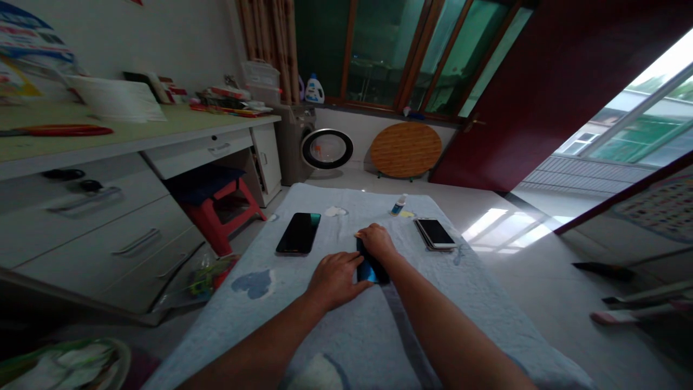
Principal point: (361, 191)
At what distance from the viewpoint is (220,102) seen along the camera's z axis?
855 millimetres

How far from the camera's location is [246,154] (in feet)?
3.073

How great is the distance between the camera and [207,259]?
70.6 centimetres

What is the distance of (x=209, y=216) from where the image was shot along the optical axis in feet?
2.484

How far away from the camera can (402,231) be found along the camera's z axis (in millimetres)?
525

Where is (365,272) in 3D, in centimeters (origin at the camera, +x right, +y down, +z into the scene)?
(0.9, 24.2, 37.9)

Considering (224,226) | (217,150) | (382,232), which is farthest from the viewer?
(224,226)

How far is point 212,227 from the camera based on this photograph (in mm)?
783

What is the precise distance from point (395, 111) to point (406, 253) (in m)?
2.015

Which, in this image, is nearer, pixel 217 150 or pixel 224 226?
pixel 217 150

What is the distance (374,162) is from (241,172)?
139.9 centimetres

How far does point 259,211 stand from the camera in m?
1.095

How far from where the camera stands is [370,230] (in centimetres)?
41.2

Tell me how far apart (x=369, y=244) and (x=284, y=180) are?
54.34 inches

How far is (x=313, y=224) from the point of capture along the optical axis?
1.488 feet

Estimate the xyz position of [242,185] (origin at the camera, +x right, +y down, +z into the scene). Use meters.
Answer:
(-0.641, -0.051, 0.909)

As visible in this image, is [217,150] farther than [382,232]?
Yes

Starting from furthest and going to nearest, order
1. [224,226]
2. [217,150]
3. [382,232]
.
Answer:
[224,226] > [217,150] > [382,232]

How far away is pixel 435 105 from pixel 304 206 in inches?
90.02

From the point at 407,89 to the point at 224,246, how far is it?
2.243 m

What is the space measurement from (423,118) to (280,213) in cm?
216.2

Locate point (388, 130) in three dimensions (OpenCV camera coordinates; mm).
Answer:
(293, -878, 1801)
